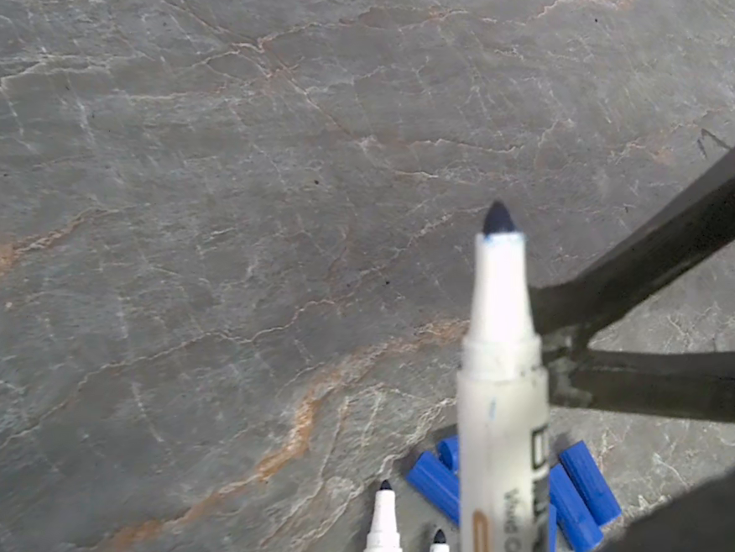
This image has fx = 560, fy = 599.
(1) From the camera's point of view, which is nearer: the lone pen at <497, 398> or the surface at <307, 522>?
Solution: lone pen at <497, 398>
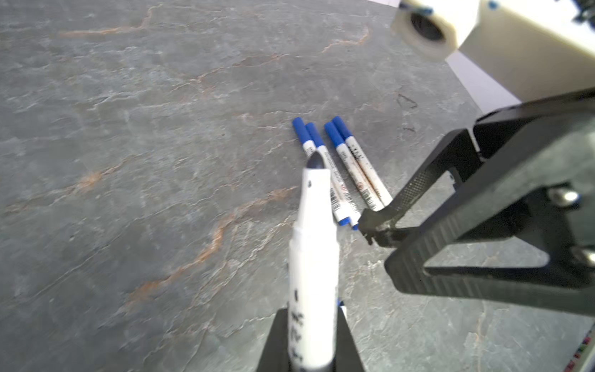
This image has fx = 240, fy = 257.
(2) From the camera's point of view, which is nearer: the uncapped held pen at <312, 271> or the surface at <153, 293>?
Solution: uncapped held pen at <312, 271>
